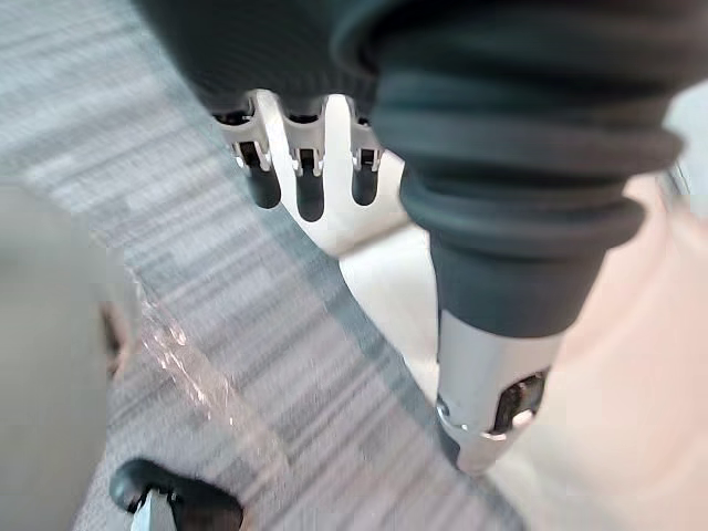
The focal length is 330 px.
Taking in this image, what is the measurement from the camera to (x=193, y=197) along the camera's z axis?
603 millimetres

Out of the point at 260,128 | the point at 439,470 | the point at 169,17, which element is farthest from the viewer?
the point at 439,470

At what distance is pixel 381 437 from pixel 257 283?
0.38 meters

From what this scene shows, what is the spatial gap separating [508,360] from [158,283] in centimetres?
61.3

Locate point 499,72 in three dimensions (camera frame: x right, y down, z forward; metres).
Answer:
(0.018, -0.026, 0.044)

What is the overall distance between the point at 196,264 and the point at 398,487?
1.819 feet

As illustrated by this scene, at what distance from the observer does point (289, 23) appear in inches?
2.20

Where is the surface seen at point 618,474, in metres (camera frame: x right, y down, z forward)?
(0.283, 0.221, 0.371)

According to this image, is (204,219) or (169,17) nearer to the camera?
(169,17)

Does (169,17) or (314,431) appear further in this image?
(314,431)

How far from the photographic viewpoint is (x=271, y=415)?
0.58m

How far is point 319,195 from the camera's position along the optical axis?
0.610 ft

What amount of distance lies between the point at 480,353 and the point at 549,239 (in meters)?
0.03

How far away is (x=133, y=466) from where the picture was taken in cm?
50.3

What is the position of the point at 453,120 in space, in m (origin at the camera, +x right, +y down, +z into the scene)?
(0.013, -0.023, 0.050)

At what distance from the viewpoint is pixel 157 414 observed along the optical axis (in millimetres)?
526

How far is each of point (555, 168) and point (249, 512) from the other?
2.219ft

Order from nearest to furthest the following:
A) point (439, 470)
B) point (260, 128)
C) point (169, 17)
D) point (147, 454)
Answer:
point (169, 17) < point (260, 128) < point (147, 454) < point (439, 470)

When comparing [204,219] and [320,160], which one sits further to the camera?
[204,219]

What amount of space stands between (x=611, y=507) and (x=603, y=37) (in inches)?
21.89

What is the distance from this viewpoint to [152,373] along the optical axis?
20.96 inches

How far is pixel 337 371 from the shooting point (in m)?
0.64

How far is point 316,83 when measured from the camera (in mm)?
68
